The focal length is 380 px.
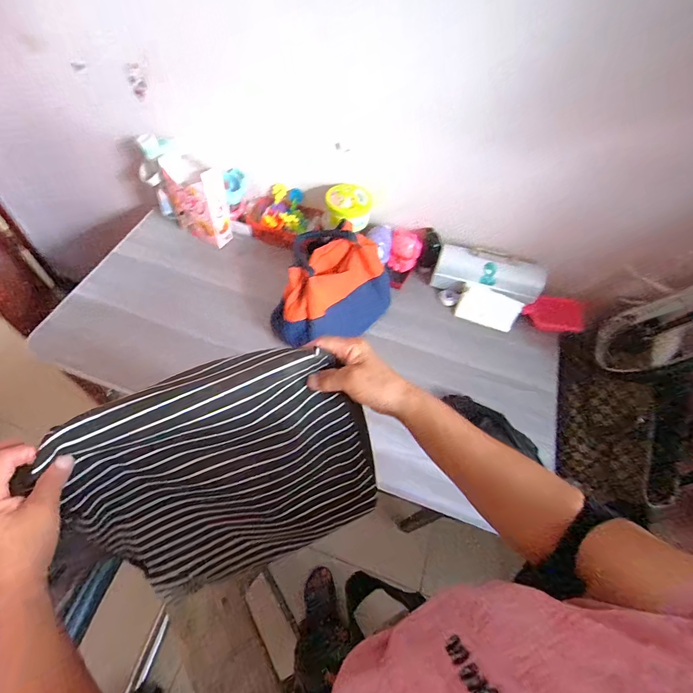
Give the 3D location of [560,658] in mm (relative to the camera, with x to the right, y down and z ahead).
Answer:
(120, 177, 221)

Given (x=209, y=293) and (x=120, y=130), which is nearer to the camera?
(x=209, y=293)

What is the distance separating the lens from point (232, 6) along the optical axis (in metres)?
0.800

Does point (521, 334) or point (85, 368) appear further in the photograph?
point (521, 334)

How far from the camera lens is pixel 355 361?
38.6cm

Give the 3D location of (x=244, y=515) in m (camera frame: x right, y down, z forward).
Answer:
(-0.134, 0.219, 0.475)

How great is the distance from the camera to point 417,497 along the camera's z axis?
2.047ft

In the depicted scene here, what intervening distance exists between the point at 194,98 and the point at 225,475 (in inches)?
37.18

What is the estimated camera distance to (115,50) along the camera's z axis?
0.840m

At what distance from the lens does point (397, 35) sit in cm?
77.6

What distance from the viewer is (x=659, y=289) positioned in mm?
751

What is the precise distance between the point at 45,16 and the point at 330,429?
111.4cm

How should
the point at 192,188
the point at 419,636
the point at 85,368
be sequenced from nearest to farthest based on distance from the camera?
the point at 419,636 < the point at 85,368 < the point at 192,188

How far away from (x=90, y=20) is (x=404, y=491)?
117.5 centimetres

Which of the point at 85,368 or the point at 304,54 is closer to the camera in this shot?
the point at 85,368

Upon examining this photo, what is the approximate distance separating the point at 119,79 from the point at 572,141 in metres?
1.009

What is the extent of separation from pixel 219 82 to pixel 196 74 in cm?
5.4

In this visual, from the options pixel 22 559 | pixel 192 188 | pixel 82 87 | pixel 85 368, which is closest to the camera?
pixel 22 559

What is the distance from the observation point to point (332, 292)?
720mm

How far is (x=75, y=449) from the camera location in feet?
1.109

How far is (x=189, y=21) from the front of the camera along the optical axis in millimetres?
815

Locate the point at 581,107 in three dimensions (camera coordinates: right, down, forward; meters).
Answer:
(0.377, -0.387, 0.648)

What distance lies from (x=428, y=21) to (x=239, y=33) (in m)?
0.415
